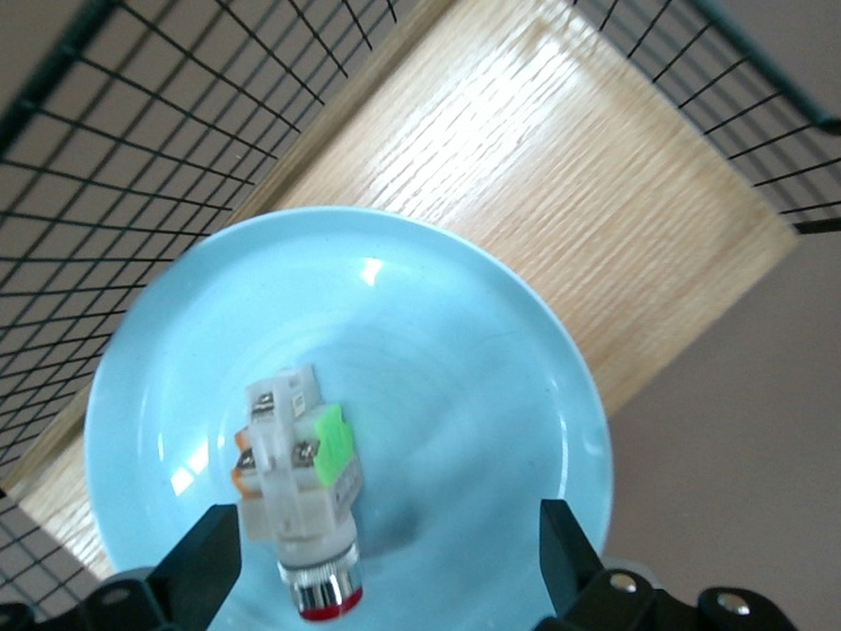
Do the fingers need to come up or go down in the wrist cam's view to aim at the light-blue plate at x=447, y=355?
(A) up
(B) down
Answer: A
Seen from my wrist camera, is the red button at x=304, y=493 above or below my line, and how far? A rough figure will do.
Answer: Up 6 mm.
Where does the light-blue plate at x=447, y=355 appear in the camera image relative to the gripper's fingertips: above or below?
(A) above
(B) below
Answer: A
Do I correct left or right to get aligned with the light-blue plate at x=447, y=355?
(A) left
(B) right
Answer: B
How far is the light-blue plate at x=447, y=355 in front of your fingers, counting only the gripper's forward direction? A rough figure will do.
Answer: 19 mm.
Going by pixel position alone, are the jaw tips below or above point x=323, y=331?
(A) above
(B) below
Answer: B
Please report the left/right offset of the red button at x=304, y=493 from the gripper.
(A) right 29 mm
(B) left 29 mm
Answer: B
